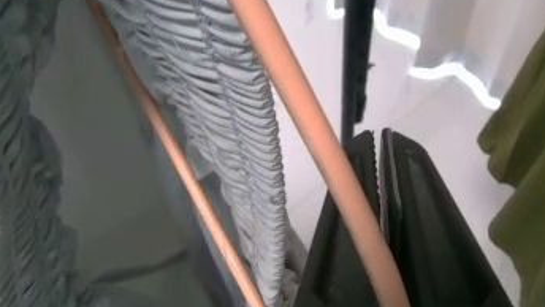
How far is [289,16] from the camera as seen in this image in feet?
5.862

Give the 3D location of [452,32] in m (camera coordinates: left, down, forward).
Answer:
(-0.548, -0.370, 1.501)

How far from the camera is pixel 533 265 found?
673 millimetres

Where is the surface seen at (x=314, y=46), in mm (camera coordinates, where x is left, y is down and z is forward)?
(-146, -357, 1701)

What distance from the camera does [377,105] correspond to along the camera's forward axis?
154.2cm

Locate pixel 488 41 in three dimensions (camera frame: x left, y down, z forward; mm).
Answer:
(-632, -328, 1427)

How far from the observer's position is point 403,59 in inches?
65.10

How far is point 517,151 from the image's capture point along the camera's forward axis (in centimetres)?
72.8

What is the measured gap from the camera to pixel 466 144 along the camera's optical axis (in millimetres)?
1430

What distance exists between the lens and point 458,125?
1480 millimetres

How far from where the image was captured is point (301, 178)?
4.565 ft

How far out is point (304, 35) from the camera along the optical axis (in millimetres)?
1734
